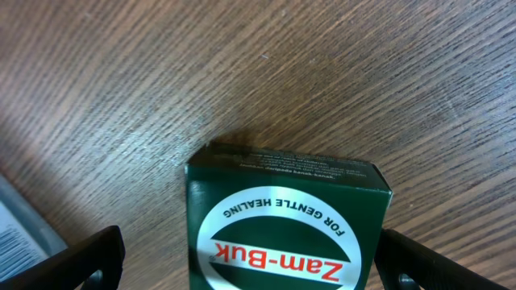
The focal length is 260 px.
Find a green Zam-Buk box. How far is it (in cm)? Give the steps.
Position in the image: (285, 209)
Edge pixels: (187, 216), (383, 216)
Size in pixels = 383 - 187 = 196 px
True size ≈ 6.3 cm
Distance from the camera = focal length · true size / size in pixels = 260 · 6.3 / 196 = 8.4 cm
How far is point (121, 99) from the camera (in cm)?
11.1
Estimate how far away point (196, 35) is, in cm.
9.7
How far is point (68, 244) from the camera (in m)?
0.14
